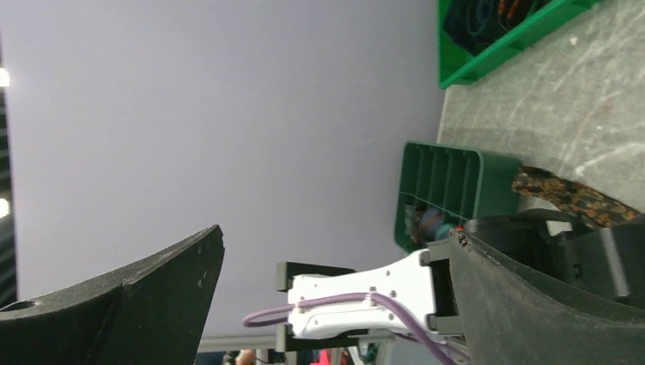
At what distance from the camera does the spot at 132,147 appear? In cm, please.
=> 81.0 cm.
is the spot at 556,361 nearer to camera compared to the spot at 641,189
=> Yes.
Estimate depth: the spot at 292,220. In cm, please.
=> 91.3 cm.
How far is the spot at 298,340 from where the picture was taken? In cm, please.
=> 39.5 cm.
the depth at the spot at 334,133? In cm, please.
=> 87.6 cm.
